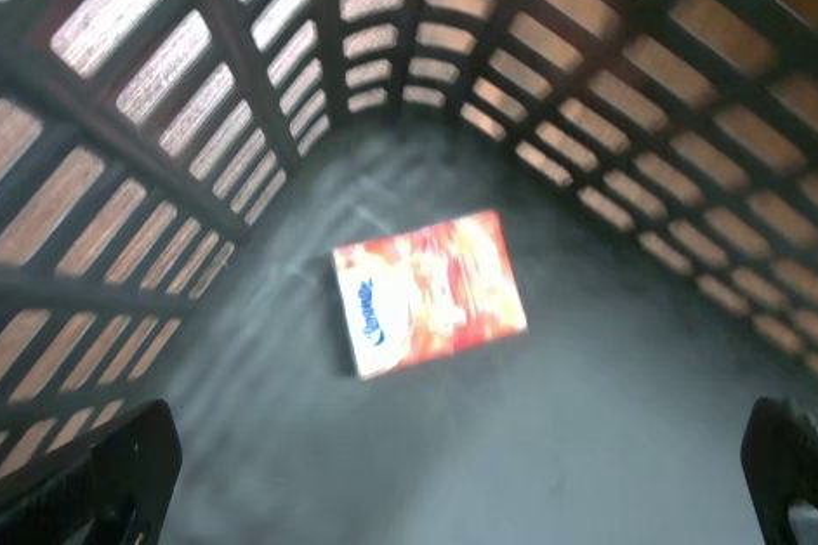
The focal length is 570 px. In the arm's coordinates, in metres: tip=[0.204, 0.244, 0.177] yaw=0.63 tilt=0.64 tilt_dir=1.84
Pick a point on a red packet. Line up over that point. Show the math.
Red packet: pixel (433, 304)
Going straight down, the gripper lands at: (372, 362)
Error right in the image ≈ 0.025 m
Error up in the image ≈ 0.024 m
Image right, in the arm's axes = (cos(yaw), sin(yaw)) = (cos(0.63), sin(0.63)) = (0.808, 0.589)
Image up, in the arm's axes = (-sin(yaw), cos(yaw)) = (-0.589, 0.808)
Move = error right × image right + error up × image up = 0.025 × (0.808, 0.589) + 0.024 × (-0.589, 0.808) = (0.006, 0.034) m
Goal = tip + move = (0.204, 0.244) + (0.006, 0.034) = (0.210, 0.278) m
Length of the move = √(0.006² + 0.034²) = 0.035 m
Lined up already (within 0.02 m)? 0.035 ≥ 0.02, so no
